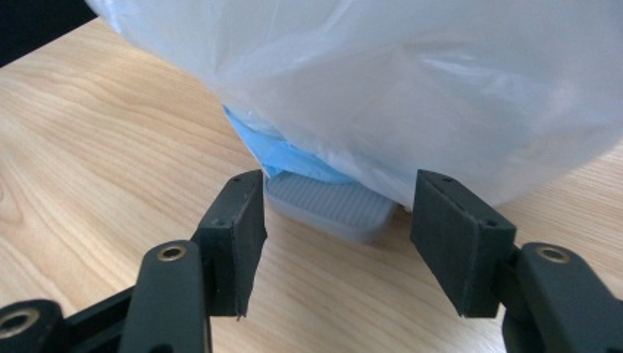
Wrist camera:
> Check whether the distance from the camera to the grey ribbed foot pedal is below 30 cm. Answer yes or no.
yes
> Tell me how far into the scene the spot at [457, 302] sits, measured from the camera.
7.8 cm
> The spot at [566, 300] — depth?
5.4 cm
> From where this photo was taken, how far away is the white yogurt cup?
no white yogurt cup in view
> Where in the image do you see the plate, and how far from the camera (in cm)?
no plate in this image
